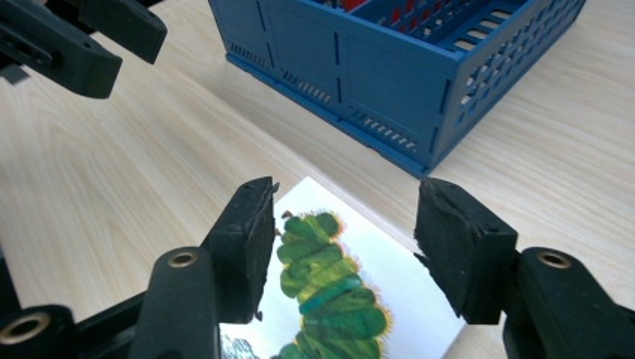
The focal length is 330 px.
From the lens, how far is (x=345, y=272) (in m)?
0.184

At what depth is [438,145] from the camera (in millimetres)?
215

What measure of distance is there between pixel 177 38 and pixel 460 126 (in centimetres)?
34.5

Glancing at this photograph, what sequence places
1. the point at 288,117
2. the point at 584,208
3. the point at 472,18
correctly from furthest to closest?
the point at 472,18, the point at 288,117, the point at 584,208

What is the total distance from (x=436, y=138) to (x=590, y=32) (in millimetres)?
247

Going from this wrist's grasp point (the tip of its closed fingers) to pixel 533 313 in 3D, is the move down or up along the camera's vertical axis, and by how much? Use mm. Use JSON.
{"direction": "down", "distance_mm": 18}

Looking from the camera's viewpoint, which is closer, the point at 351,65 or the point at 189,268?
the point at 189,268

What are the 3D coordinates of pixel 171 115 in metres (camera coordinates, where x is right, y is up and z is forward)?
(-0.138, 0.060, 0.308)

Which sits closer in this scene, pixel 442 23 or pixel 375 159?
pixel 375 159

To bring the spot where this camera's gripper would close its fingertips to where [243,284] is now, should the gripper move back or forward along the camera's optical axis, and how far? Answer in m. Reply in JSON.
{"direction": "back", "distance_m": 0.040}

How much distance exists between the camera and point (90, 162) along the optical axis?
0.283 m

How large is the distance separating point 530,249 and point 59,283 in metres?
0.271

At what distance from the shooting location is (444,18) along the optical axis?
30.6 cm

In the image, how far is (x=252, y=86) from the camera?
12.66 inches

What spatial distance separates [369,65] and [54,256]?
0.256 metres

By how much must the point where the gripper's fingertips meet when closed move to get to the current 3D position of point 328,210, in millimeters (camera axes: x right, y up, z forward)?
(-1, -14, 97)

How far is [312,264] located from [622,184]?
212 millimetres

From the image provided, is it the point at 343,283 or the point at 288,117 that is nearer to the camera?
the point at 343,283

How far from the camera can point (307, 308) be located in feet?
0.573

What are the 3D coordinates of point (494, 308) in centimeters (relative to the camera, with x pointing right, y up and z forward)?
(4.1, -3.0, 7.4)

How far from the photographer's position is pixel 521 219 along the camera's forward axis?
0.685ft

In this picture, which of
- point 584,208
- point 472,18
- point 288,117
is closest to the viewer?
point 584,208

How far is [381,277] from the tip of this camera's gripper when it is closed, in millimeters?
88

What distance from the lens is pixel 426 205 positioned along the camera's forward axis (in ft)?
0.302

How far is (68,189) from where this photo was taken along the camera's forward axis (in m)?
0.267

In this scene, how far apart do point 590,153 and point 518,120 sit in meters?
0.053

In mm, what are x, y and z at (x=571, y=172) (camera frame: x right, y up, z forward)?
(177, 4, 225)
